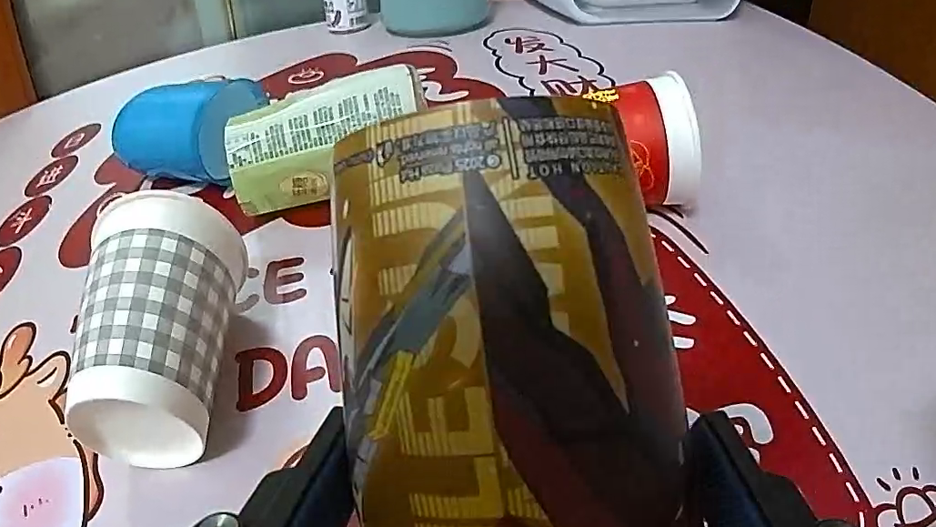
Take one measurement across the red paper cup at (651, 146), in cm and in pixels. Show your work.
Real span ≈ 6.2 cm
Endpoints: (635, 81), (666, 203)
Apparent span = √((666 - 635)² + (203 - 81)²) = 126 px
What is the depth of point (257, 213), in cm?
28.1
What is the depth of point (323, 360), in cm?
21.4
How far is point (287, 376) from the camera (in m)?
0.21
